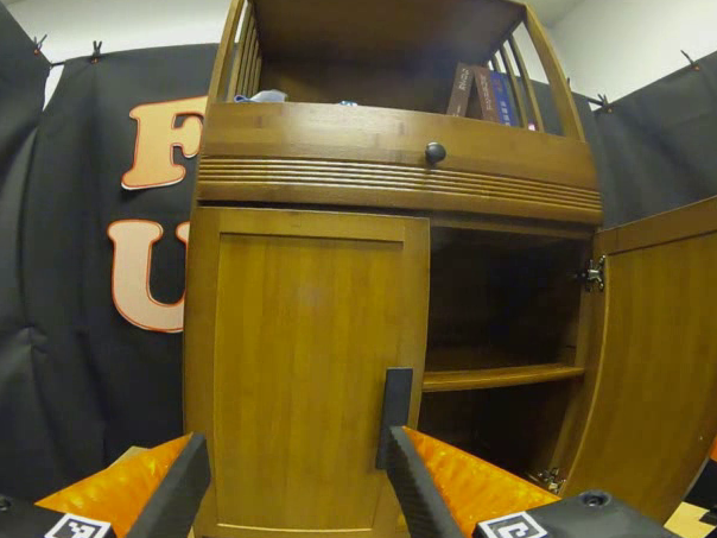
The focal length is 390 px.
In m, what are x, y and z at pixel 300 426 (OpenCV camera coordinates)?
(-0.062, 0.215, 0.414)

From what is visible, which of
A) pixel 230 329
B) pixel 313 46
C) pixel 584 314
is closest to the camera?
pixel 230 329

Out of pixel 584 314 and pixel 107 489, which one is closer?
pixel 107 489

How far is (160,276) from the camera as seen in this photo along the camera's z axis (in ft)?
2.942

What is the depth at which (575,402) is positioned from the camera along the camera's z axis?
1.586 feet

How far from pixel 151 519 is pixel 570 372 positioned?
1.820 ft

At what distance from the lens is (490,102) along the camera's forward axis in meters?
0.715

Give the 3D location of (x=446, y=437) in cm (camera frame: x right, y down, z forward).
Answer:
(22.9, 45.8, 82.3)

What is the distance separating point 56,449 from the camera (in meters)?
0.715

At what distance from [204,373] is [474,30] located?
37.15 inches

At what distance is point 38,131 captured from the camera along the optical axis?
79.3 centimetres

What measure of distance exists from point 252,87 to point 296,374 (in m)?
0.699

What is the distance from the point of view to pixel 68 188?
85.0cm

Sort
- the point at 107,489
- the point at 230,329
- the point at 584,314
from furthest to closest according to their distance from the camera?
the point at 584,314 → the point at 230,329 → the point at 107,489

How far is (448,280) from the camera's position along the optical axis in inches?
31.84

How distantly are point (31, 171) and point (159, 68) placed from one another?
0.564 metres

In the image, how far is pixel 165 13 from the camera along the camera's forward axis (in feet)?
3.273

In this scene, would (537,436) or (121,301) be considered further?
(121,301)

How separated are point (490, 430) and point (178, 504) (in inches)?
32.93

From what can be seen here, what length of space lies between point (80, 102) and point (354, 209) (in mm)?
1124

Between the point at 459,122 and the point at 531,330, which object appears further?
the point at 531,330

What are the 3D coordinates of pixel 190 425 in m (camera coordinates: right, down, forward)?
(-0.193, 0.216, 0.385)

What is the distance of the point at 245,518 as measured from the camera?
396mm
